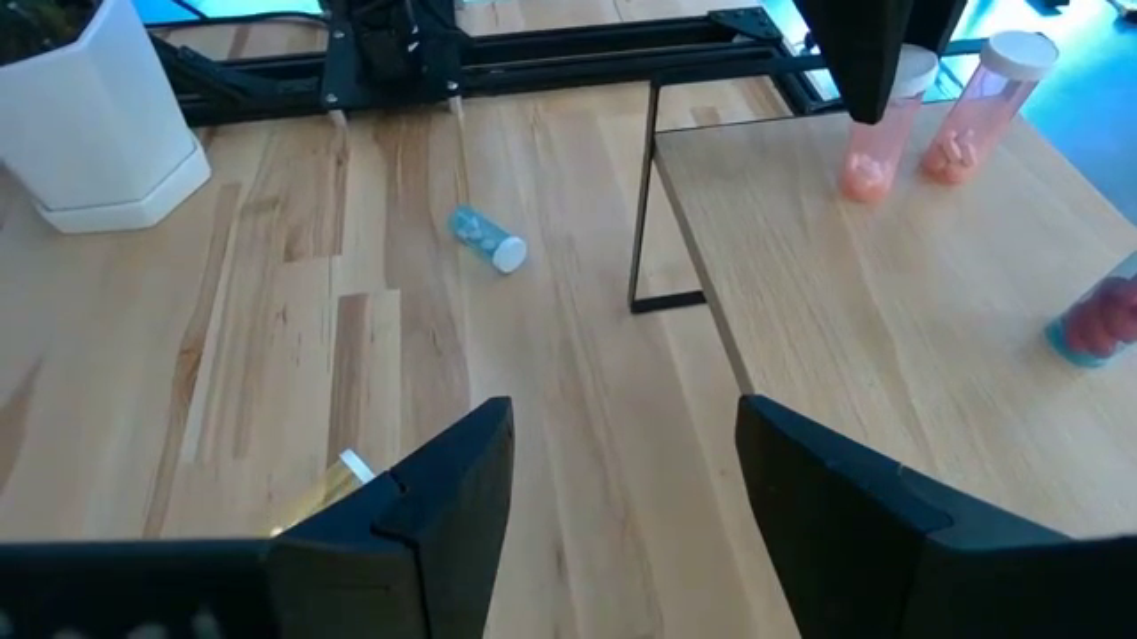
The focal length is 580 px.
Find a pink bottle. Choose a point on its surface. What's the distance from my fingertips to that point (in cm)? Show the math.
Where the fingertips would meet: at (635, 416), depth ≈ 10.9 cm
Pink bottle: at (1020, 54), depth ≈ 22.5 cm
Forward = object depth - fingertip depth = 22.5 - 10.9 = 11.6 cm
Right of the fingertips ≈ 16.4 cm
Down from the fingertips ≈ -12.3 cm
Distance = √(forward² + right² + down²) = √(11.6² + 16.4² + (-12.3)²) = 23.6 cm
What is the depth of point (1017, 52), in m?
0.226
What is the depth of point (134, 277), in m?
0.416
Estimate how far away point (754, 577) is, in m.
0.308
